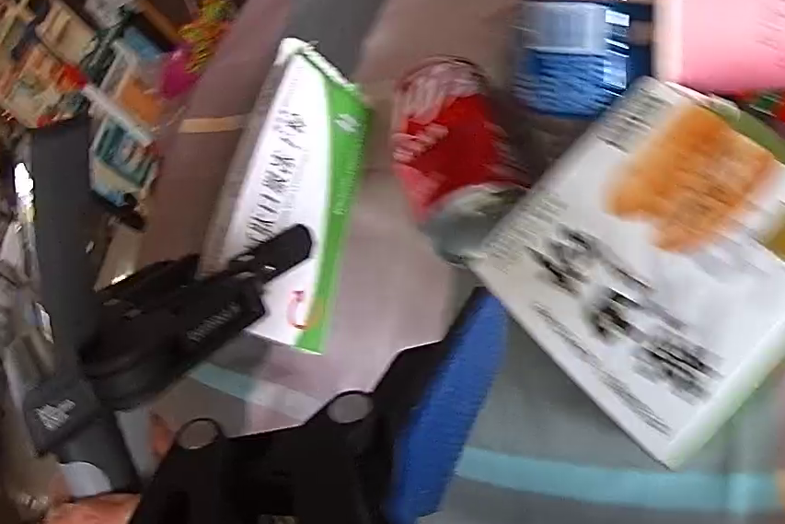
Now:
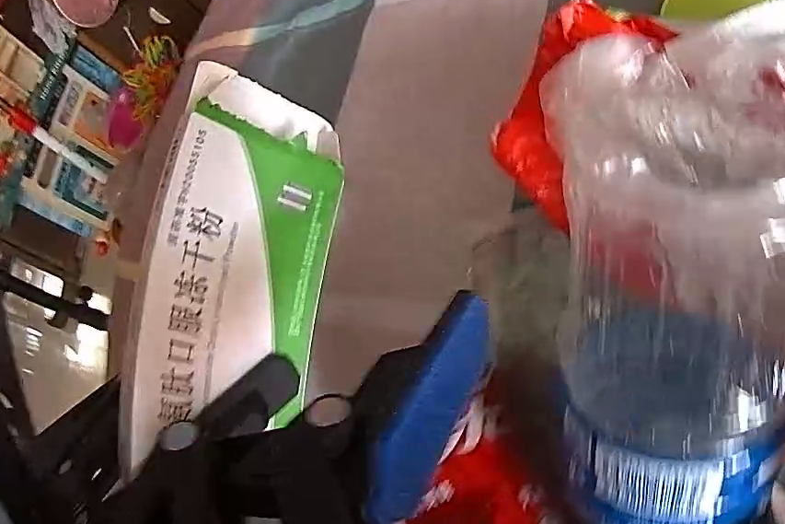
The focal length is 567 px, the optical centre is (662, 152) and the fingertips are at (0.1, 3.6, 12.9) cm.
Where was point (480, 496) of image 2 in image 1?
[460, 130]
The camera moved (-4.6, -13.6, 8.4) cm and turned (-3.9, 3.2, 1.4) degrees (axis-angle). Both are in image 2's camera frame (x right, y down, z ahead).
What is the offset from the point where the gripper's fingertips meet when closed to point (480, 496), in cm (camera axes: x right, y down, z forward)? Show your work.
In image 1: (460, 130)
Lens distortion: too large to triangulate
Depth ≈ 15.1 cm
Right of the camera ≈ -5.8 cm
Down from the camera ≈ 11.0 cm
Offset = (right, down, depth) - fingertips = (-5.8, 11.0, 15.1) - (0.1, 3.6, 12.9) = (-5.9, 7.4, 2.2) cm
If I closed now, would that point be between the fingertips? no
